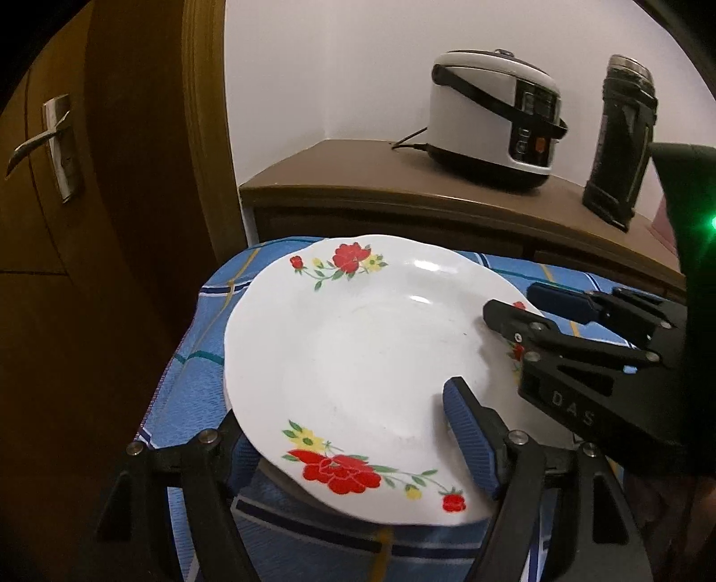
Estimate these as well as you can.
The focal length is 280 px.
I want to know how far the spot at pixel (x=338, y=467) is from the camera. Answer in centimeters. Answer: Approximately 8.4 cm
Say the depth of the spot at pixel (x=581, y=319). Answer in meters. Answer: Approximately 0.130 m
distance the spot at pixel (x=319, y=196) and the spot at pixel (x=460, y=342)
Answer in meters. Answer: Approximately 0.232 m
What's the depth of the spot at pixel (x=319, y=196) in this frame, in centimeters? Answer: Approximately 29.8 cm
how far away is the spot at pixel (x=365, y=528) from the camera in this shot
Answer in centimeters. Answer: Approximately 9.5 cm
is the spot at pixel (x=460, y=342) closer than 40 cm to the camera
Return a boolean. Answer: True
